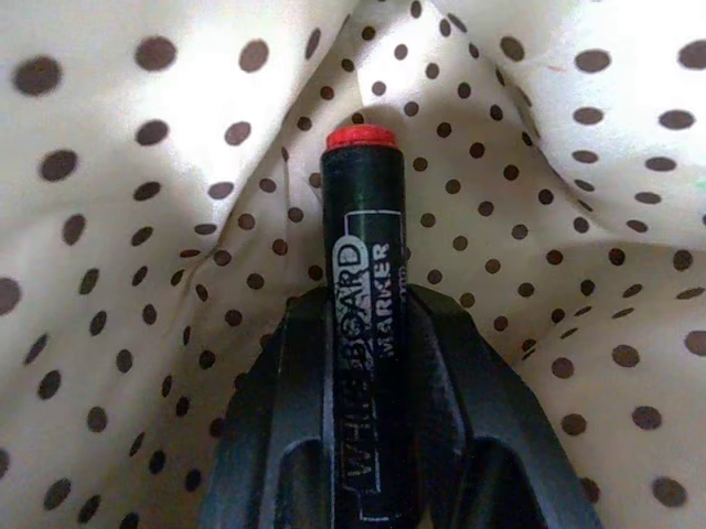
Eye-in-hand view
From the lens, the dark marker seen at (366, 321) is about 3.5 inches away.
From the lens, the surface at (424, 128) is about 4.3 inches away.
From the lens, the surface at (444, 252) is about 4.4 inches away.
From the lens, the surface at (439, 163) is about 4.3 inches away.
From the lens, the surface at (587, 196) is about 3.7 inches away.
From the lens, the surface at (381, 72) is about 4.3 inches away.
